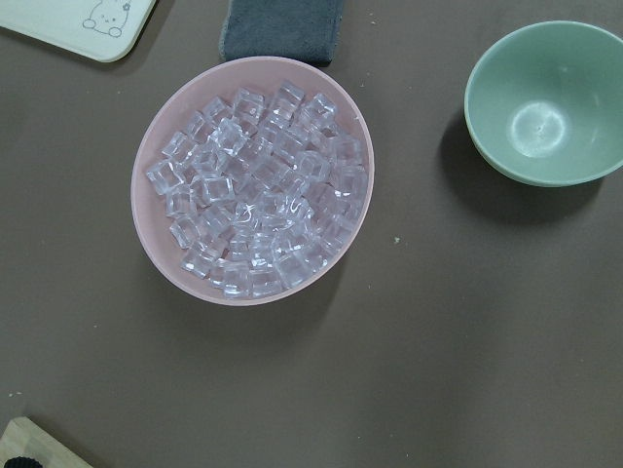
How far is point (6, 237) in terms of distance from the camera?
1.664 feet

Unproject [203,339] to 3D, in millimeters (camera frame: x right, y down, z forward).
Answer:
(-104, 102, 429)

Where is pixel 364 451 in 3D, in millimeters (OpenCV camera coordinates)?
(43, 184, 377)

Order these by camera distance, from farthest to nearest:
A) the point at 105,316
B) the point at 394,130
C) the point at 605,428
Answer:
the point at 105,316 > the point at 394,130 > the point at 605,428

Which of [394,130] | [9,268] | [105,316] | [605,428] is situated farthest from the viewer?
[9,268]

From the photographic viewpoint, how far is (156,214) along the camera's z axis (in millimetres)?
385

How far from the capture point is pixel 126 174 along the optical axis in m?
0.486

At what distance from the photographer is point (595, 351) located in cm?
35.2

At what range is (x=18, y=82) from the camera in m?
0.547

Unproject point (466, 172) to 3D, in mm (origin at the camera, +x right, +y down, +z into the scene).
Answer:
(138, -54, 402)

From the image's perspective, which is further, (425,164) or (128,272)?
(128,272)

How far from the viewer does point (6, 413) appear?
464 mm

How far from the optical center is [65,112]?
0.522m

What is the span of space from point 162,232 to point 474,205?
0.891ft

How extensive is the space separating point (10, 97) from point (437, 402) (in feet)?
1.927

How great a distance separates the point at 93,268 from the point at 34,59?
28.3 cm

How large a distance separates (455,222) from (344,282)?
11.1 centimetres

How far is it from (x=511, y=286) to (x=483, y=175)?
98 mm

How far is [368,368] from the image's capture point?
0.389 meters

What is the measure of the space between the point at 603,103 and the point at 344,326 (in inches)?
11.05

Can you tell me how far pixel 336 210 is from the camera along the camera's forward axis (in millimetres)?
358

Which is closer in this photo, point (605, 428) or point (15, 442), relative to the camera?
point (605, 428)

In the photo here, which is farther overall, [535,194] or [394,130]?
[394,130]
